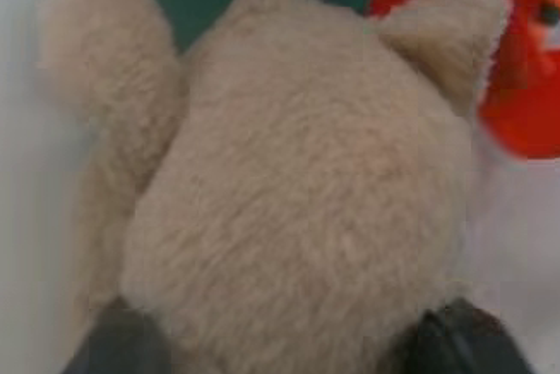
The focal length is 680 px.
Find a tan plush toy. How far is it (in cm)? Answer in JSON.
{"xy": [285, 273], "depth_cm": 8.1}
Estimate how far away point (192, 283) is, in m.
0.08
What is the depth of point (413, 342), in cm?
8.4
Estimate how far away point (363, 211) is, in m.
0.08
